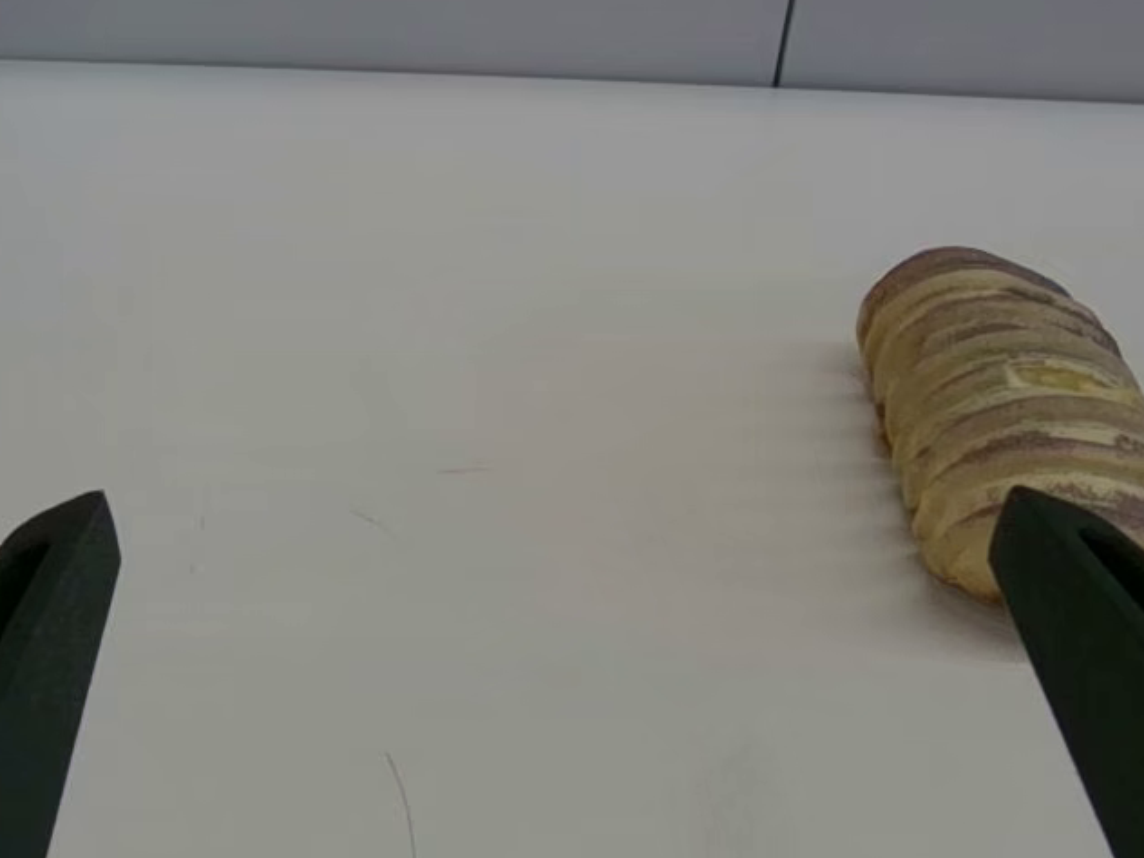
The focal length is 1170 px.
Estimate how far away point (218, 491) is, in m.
0.328
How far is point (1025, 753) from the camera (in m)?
0.264
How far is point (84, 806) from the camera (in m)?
0.246
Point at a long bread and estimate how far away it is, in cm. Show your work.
Location: (1020, 409)
Edge pixels: (894, 477), (1141, 389)
Size in pixels = √((1141 - 894)² + (477 - 389)²) = 262 px
Actual size ≈ 6.6 cm
Distance = focal length · actual size / size in pixels = 1170 · 6.6 / 262 = 29.5 cm
